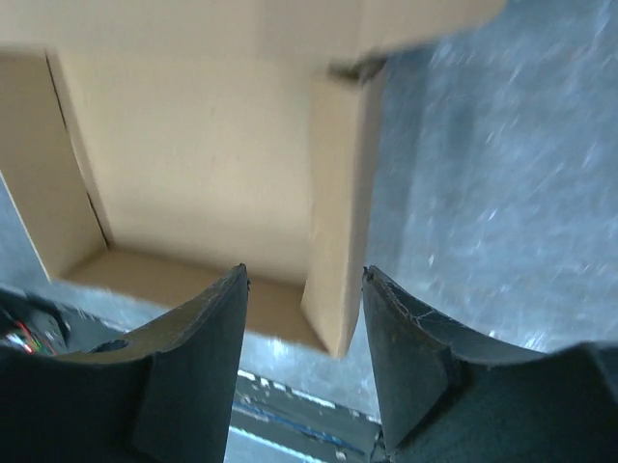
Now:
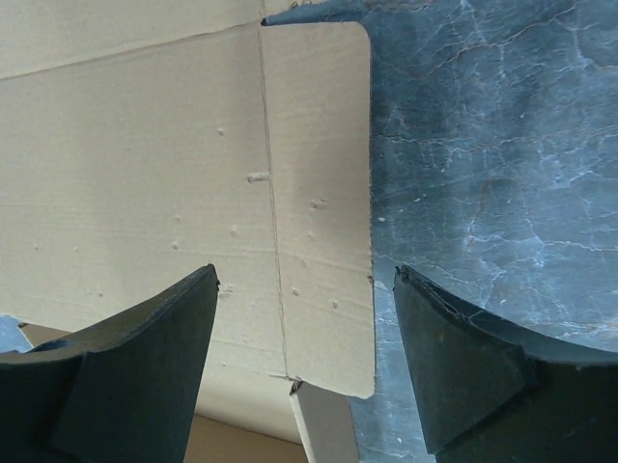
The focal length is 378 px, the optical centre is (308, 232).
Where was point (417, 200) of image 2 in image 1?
moved
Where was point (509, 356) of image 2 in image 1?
on the gripper
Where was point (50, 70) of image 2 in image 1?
out of view
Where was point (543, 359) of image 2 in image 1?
on the gripper
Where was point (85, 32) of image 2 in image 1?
out of view
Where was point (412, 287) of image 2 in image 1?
on the gripper
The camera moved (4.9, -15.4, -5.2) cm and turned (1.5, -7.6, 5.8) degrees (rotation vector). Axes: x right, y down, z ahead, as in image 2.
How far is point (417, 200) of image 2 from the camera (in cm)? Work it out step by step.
In image 1: it moved, so can't triangulate
Depth by eye ≈ 18.9 cm
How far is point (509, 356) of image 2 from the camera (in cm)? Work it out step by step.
In image 1: it moves with the camera, so can't triangulate
Depth by eye ≈ 6.5 cm
